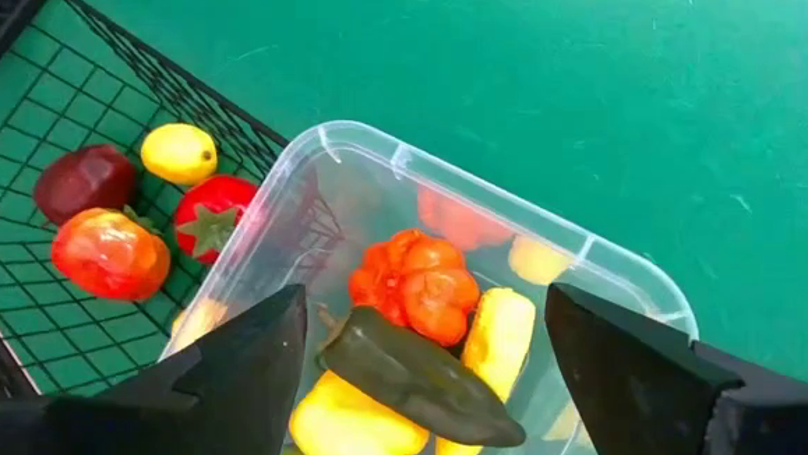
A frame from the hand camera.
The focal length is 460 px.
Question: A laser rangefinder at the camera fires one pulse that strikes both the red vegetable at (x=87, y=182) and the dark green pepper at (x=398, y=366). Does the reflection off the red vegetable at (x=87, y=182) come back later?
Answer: yes

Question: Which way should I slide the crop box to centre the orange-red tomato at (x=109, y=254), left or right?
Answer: left

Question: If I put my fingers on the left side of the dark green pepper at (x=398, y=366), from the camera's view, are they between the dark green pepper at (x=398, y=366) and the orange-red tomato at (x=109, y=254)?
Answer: yes

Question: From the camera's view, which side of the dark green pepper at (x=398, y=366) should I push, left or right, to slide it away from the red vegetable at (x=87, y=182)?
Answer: left

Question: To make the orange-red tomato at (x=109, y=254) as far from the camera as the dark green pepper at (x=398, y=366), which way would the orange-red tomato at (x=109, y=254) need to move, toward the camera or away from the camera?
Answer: toward the camera

